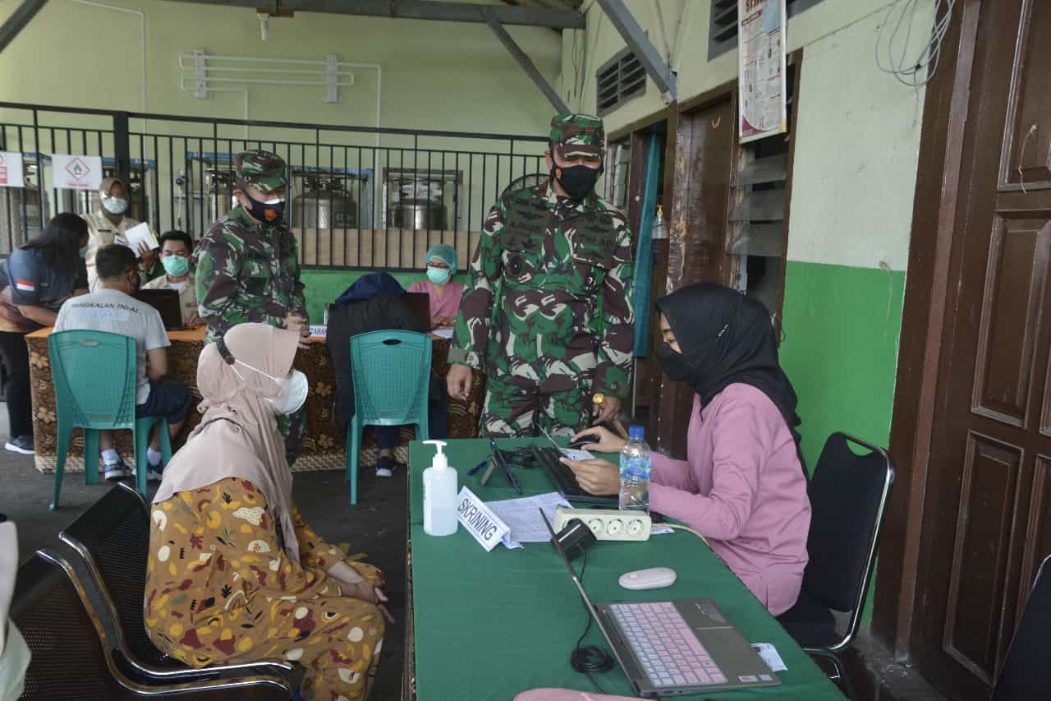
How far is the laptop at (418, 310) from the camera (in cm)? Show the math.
Edges: (416, 292), (418, 330)
Physical size ≈ 19.7 cm
Size in the image = sqrt((418 - 416)^2 + (330 - 292)^2) = 38 px
Focal length ≈ 760 px
Distance from the camera = focal length * physical size / size in the image = 760 * 19.7 / 38 = 394.0 cm
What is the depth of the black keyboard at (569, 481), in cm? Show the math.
Edges: (535, 447), (618, 508)
Physical size ≈ 23.5 cm
Size in the image = sqrt((618 - 535)^2 + (508 - 447)^2) = 103 px
Distance from the camera = focal length * physical size / size in the image = 760 * 23.5 / 103 = 173.4 cm
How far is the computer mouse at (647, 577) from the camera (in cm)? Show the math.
Edges: (618, 583), (677, 575)
Physical size ≈ 9.7 cm
Size in the image = sqrt((677 - 618)^2 + (583 - 575)^2) = 60 px
Distance from the camera = focal length * physical size / size in the image = 760 * 9.7 / 60 = 122.9 cm
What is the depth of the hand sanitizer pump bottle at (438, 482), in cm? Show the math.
Edges: (439, 440), (441, 536)
Physical size ≈ 18.4 cm
Size in the image = sqrt((441 - 439)^2 + (536 - 440)^2) = 96 px
Distance from the camera = focal length * physical size / size in the image = 760 * 18.4 / 96 = 145.7 cm
